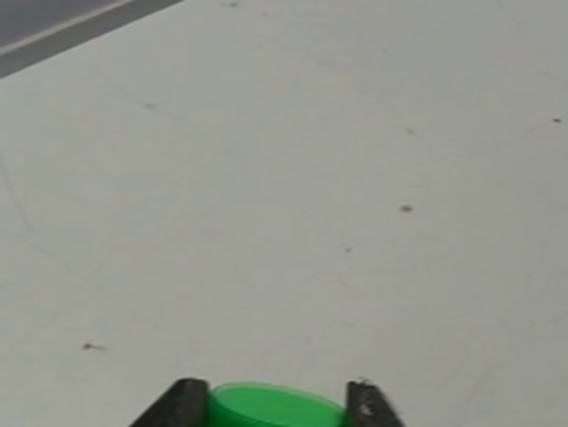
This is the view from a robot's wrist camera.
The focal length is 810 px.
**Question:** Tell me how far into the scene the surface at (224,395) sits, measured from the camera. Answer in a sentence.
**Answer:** It's about 14 cm away.

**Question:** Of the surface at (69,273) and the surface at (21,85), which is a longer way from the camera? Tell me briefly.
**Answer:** The surface at (21,85), by depth.

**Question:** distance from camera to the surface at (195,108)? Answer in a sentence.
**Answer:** I'd say 50 cm.

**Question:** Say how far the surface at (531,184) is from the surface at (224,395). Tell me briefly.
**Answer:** About 43 cm, straight-line.

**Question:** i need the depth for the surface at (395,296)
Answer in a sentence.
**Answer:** Its depth is about 43 cm.

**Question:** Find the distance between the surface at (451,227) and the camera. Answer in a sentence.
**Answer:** It's roughly 48 cm from the lens.

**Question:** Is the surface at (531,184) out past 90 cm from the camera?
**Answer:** no

